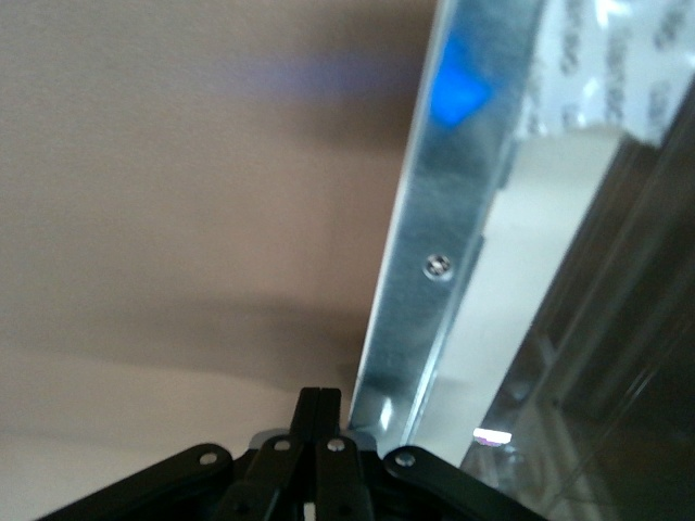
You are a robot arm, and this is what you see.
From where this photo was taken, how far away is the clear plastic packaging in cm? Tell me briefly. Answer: 8.9 cm.
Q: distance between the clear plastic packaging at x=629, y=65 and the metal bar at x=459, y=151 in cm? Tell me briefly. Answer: 4.2 cm
